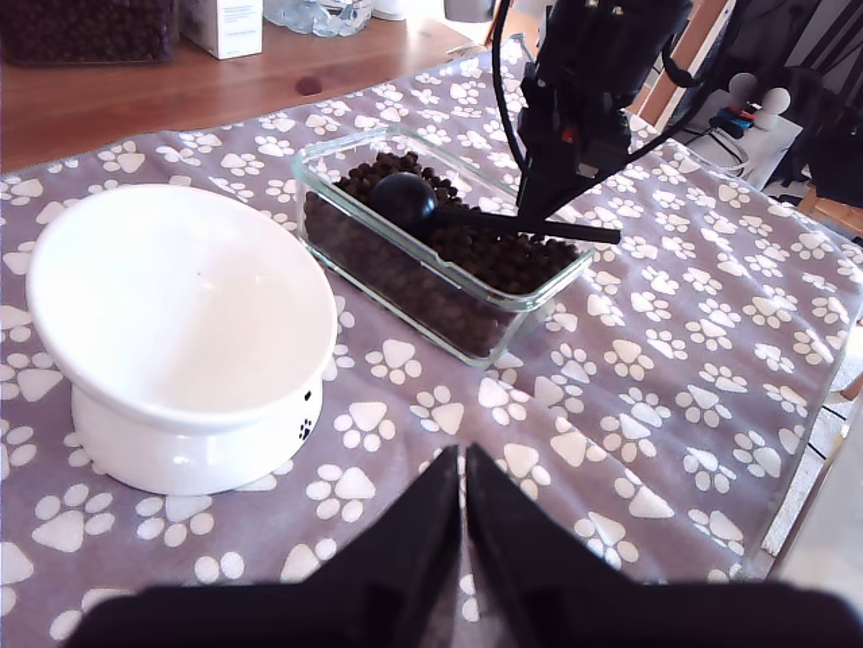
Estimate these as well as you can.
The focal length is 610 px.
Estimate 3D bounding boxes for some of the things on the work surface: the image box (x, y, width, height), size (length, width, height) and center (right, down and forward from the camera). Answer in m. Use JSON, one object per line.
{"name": "white pet bowl", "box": [27, 185, 310, 309], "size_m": [0.125, 0.120, 0.088], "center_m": [-0.110, 0.007, 0.295]}

